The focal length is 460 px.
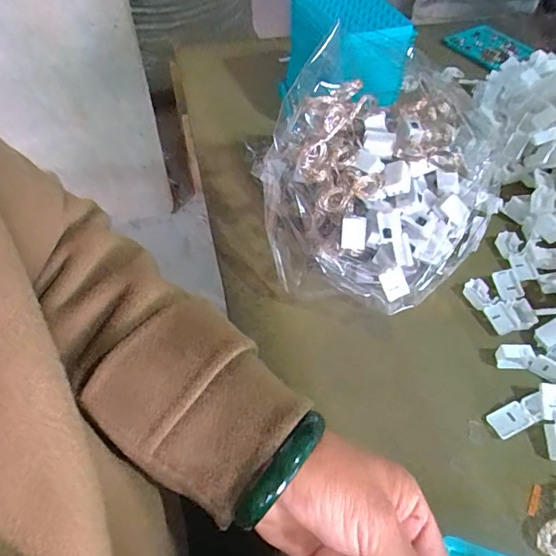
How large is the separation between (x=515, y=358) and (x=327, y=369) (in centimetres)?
14.9

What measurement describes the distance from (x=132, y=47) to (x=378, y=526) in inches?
41.97

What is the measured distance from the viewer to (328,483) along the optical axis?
222mm

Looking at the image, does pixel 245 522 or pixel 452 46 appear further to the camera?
pixel 452 46

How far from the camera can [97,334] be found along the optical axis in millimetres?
263

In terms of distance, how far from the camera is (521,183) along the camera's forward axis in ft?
1.654

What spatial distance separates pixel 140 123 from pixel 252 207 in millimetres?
760

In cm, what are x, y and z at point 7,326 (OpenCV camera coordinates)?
(-9.6, 1.7, 16.6)

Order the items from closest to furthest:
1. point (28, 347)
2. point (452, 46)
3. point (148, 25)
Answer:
point (28, 347)
point (452, 46)
point (148, 25)

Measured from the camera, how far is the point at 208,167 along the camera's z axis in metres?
0.514

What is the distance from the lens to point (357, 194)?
0.376 meters

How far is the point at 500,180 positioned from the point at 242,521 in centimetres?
43.9

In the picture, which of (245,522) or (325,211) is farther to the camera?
(325,211)

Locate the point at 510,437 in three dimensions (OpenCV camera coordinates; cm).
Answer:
(17.0, 11.6, 34.0)

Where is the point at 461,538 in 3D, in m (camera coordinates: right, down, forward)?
(0.116, 0.165, 0.294)

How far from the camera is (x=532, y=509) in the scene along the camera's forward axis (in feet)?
1.023

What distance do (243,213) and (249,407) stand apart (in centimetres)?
26.8

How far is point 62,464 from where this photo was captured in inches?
6.98

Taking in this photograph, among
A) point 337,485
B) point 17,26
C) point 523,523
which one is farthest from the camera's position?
point 17,26

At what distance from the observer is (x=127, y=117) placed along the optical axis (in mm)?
1094

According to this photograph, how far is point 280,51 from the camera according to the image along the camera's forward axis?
2.144ft

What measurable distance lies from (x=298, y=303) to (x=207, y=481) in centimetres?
19.3

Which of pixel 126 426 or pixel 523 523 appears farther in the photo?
pixel 523 523
